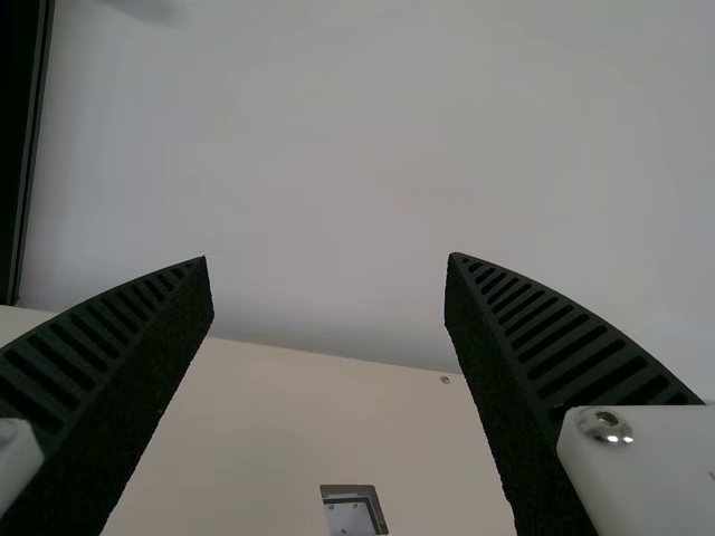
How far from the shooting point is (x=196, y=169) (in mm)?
489

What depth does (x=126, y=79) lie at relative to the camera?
16.91 inches

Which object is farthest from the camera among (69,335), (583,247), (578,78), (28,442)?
(583,247)

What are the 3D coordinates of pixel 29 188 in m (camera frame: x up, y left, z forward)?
(0.074, 0.331, 0.435)

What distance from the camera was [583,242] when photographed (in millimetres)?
709

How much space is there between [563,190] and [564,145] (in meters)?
0.070

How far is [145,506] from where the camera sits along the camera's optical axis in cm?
34.6

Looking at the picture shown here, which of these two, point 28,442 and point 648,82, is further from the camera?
point 648,82

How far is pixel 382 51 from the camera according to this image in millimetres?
486

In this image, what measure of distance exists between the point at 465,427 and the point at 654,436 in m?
0.588

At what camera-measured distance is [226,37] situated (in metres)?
0.437

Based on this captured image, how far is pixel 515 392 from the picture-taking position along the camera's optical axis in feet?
0.276

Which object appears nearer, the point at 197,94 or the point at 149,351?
the point at 149,351

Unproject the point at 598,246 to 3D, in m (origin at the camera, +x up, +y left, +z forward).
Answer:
(0.025, -0.402, 0.723)

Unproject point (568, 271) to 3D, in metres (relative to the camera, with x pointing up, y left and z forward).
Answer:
(-0.018, -0.357, 0.736)

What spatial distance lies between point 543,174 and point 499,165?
77mm

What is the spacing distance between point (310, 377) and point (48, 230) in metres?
0.345

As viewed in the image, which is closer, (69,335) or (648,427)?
(648,427)

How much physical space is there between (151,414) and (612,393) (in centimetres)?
9.8

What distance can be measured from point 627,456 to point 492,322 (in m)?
0.042

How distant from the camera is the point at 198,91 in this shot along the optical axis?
45.3 cm

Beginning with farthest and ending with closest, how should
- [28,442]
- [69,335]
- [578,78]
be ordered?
[578,78]
[69,335]
[28,442]

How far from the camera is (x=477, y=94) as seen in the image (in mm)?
539
